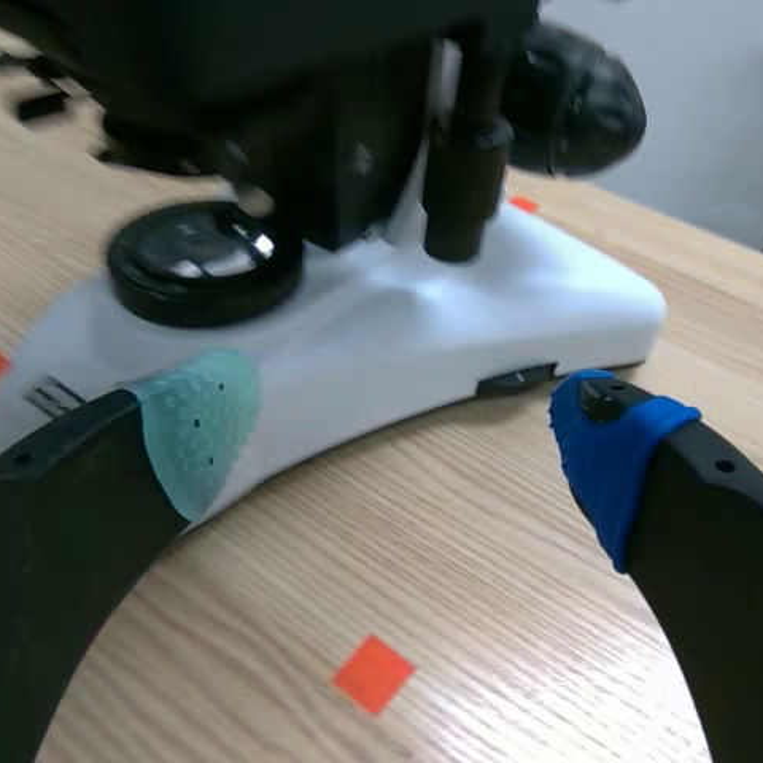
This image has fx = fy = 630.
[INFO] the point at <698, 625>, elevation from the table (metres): 0.123
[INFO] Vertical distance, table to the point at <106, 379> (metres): 0.061
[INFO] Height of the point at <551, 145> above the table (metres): 0.118
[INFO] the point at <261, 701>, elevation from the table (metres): 0.000
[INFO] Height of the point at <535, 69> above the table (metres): 0.140
